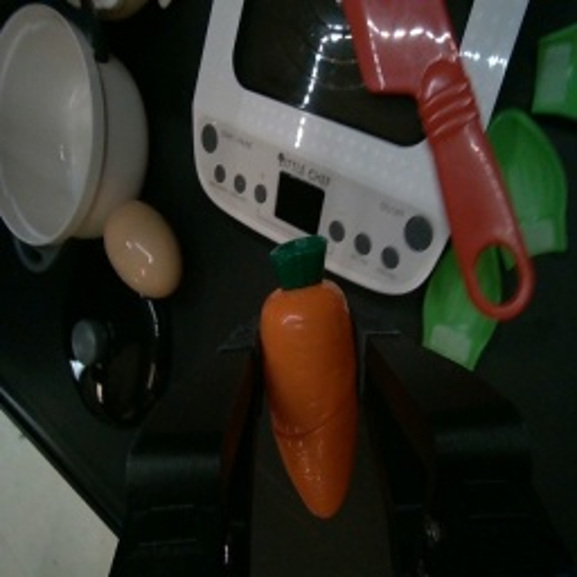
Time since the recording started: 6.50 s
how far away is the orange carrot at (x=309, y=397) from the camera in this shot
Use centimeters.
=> 10.9 centimeters
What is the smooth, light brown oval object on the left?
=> An egg
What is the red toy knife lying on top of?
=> The white toy stove
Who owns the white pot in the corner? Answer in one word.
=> Unknown
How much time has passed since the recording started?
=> 6.50 s
